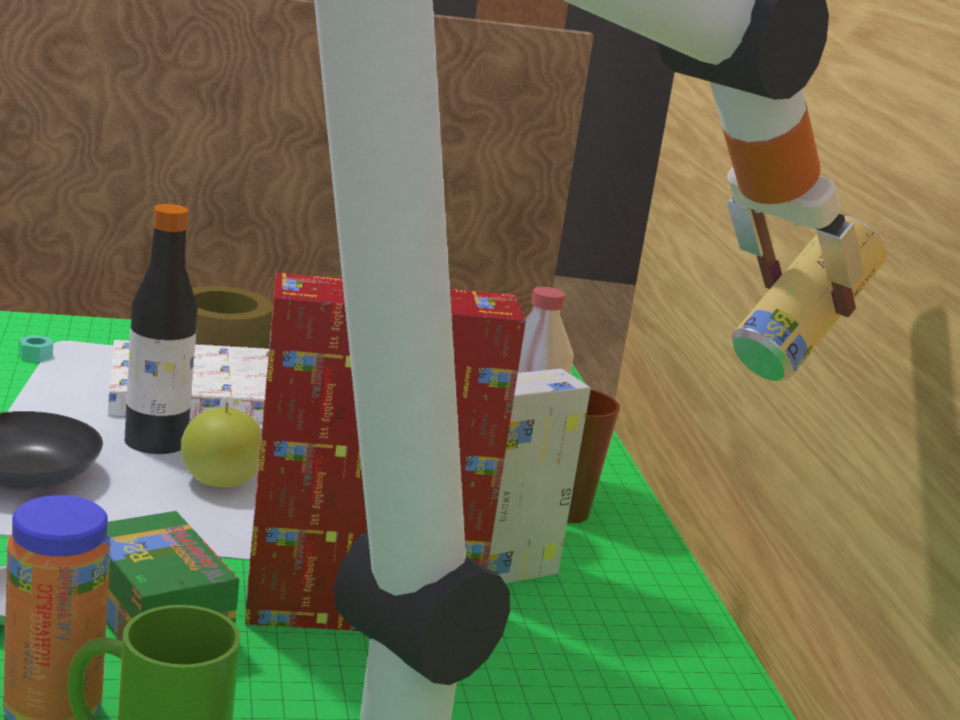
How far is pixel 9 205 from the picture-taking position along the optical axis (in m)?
1.763

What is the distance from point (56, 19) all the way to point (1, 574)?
2.665 ft

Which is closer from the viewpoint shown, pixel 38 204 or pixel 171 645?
pixel 171 645

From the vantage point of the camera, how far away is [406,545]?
0.837 metres

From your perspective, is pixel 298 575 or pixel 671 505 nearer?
pixel 298 575

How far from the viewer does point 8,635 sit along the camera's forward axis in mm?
951

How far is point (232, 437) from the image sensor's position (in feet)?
4.266

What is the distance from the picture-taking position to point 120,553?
108.8 centimetres

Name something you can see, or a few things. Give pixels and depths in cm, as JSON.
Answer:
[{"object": "jar", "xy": [54, 605], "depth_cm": 92.9}, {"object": "bottle", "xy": [162, 342], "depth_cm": 134.1}]

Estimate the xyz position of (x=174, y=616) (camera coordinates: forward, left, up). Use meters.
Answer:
(0.935, 0.195, -0.163)

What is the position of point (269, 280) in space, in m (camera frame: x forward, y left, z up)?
(1.855, 0.266, 0.100)

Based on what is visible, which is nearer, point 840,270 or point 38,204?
point 840,270

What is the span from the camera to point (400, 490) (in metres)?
0.818

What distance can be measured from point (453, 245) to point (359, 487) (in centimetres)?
82.3

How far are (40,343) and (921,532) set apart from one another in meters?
0.936

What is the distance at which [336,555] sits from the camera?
1115 millimetres

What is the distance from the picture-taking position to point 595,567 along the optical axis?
4.241 ft

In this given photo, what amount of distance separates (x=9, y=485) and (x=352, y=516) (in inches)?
13.25
